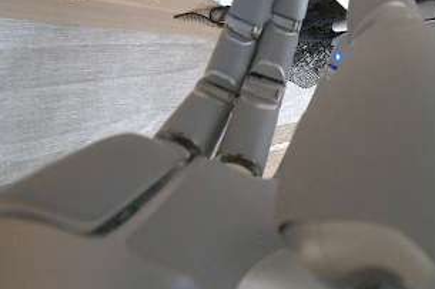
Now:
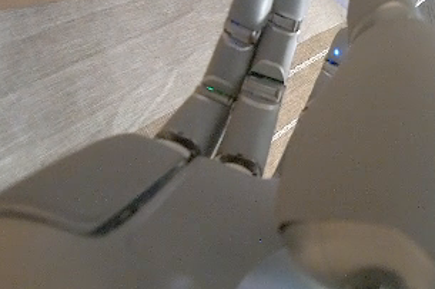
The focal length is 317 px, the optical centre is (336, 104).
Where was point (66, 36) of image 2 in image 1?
[73, 57]
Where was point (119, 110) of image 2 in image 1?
[91, 137]
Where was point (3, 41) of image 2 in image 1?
[14, 46]
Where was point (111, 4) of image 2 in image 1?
[126, 42]
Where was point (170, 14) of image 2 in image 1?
[175, 65]
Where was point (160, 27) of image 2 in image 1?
[161, 74]
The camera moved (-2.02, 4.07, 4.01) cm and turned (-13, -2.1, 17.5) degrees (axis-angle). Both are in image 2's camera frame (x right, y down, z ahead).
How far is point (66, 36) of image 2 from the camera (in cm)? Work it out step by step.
Match in image 1: (73, 57)
Lens distortion: small, but non-square pixels can throw off triangulation
Estimated depth: about 50.6 cm
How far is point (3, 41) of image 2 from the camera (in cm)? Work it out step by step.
Match in image 1: (14, 46)
Lens distortion: small, but non-square pixels can throw off triangulation
Estimated depth: about 45.6 cm
